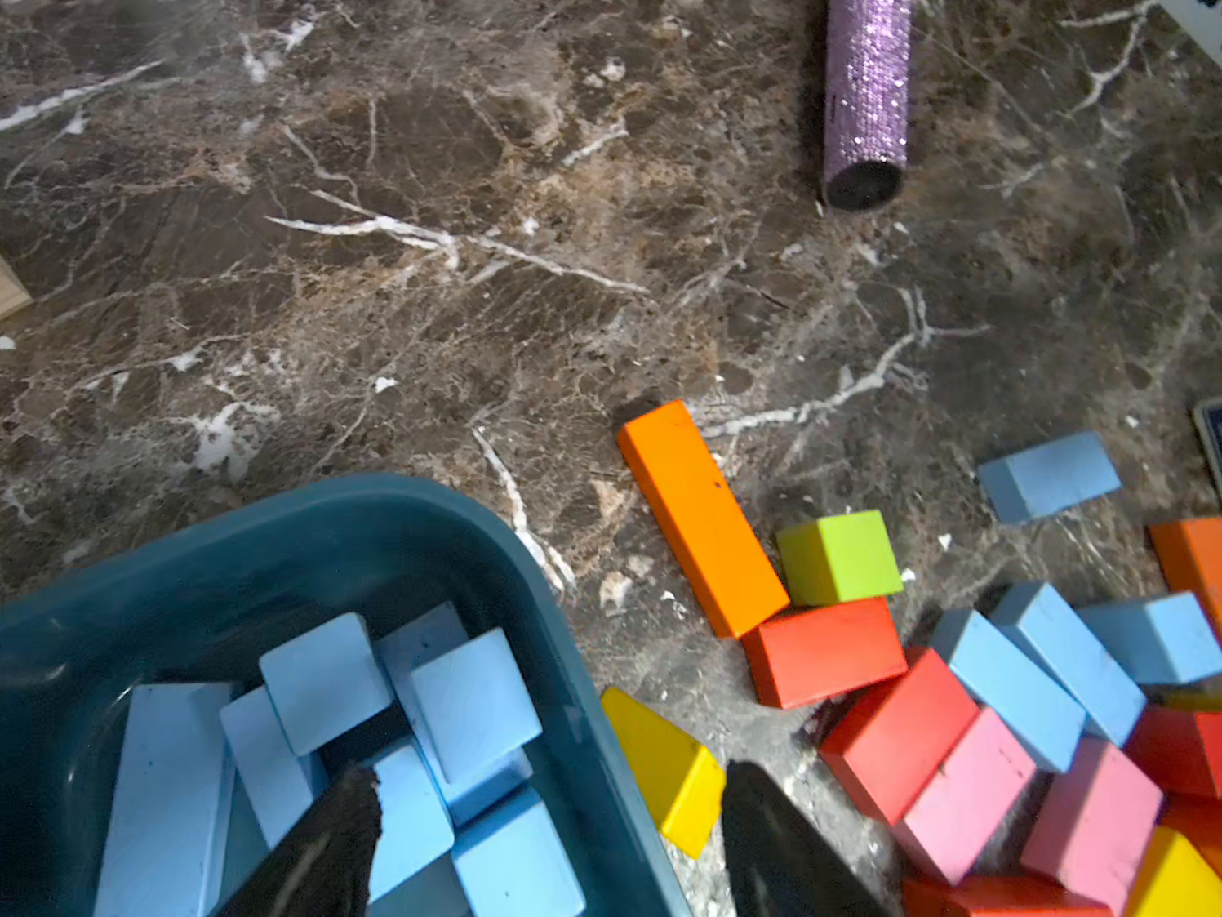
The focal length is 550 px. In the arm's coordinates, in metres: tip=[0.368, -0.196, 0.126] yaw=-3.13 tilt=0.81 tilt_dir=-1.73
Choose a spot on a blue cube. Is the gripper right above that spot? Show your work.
Blue cube: at (329, 688)
Where the gripper would land: (503, 744)
Offset right in the image ≈ -0.050 m
Offset up in the image ≈ 0.014 m
Image right, in the arm's axes = (cos(yaw), sin(yaw)) = (cos(-3.13), sin(-3.13)) = (-1.000, -0.012)
Image up, in the arm's axes = (-sin(yaw), cos(yaw)) = (0.012, -1.000)
Move = offset right * image right + offset up * image up = -0.050 * (-1.000, -0.012) + 0.014 * (0.012, -1.000) = (0.050, -0.013) m
New position = tip + move = (0.368, -0.196) + (0.050, -0.013) = (0.418, -0.209) m
Distance to move = sqrt(0.050^2 + (-0.013)^2) = 0.052 m
Lined up (within 0.02 m)? 0.052 >= 0.02, so no
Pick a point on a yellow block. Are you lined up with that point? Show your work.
Yellow block: at (677, 770)
Where the gripper would land: (503, 744)
Offset right in the image ≈ 0.061 m
Offset up in the image ≈ -0.012 m
Image right, in the arm's axes = (cos(yaw), sin(yaw)) = (cos(-3.13), sin(-3.13)) = (-1.000, -0.012)
Image up, in the arm's axes = (-sin(yaw), cos(yaw)) = (0.012, -1.000)
Move = offset right * image right + offset up * image up = 0.061 * (-1.000, -0.012) + (-0.012) * (0.012, -1.000) = (-0.061, 0.011) m
New position = tip + move = (0.368, -0.196) + (-0.061, 0.011) = (0.307, -0.185) m
Distance to move = sqrt((-0.061)^2 + 0.011^2) = 0.062 m
Lined up (within 0.02 m)? 0.062 >= 0.02, so no
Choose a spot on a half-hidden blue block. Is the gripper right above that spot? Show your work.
Half-hidden blue block: at (1058, 474)
Where the gripper would land: (503, 744)
Offset right in the image ≈ 0.265 m
Offset up in the image ≈ 0.098 m
Image right, in the arm's axes = (cos(yaw), sin(yaw)) = (cos(-3.13), sin(-3.13)) = (-1.000, -0.012)
Image up, in the arm's axes = (-sin(yaw), cos(yaw)) = (0.012, -1.000)
Move = offset right * image right + offset up * image up = 0.265 * (-1.000, -0.012) + 0.098 * (0.012, -1.000) = (-0.264, -0.101) m
New position = tip + move = (0.368, -0.196) + (-0.264, -0.101) = (0.104, -0.297) m
Distance to move = sqrt((-0.264)^2 + (-0.101)^2) = 0.283 m
Lined up (within 0.02 m)? 0.283 >= 0.02, so no
